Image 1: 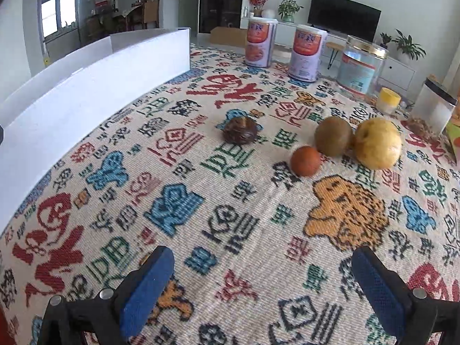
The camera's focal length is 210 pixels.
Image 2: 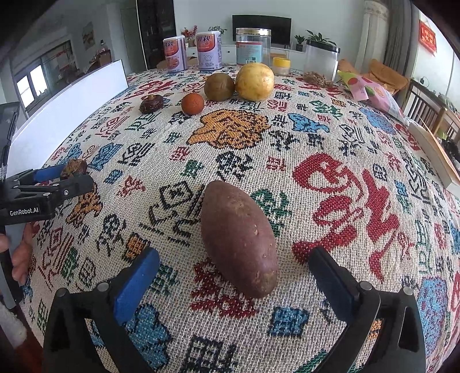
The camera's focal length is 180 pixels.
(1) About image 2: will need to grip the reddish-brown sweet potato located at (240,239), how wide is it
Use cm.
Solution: 3.8 centimetres.
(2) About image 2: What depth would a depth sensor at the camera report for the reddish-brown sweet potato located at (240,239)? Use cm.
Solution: 8.4 centimetres.
